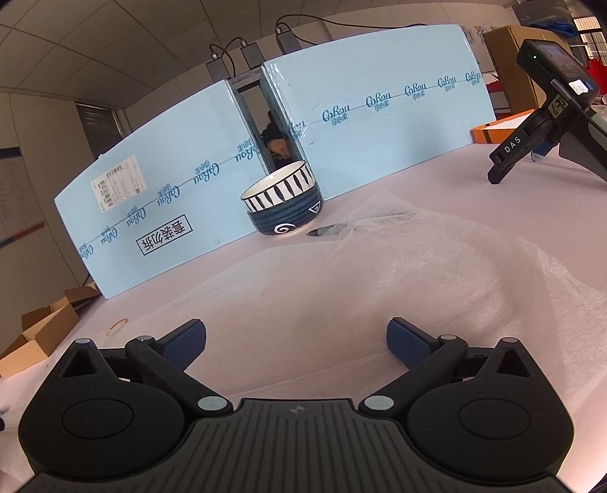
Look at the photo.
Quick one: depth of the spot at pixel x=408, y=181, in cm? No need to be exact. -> 42
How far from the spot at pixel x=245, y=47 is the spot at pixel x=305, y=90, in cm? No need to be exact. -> 22
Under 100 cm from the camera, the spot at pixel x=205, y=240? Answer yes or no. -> Yes.
